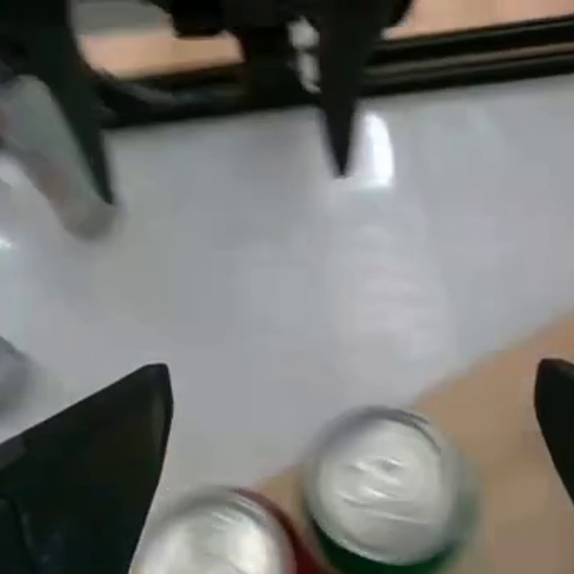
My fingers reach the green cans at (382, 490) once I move 1.7 cm right, 7.6 cm down and 6.4 cm forward.
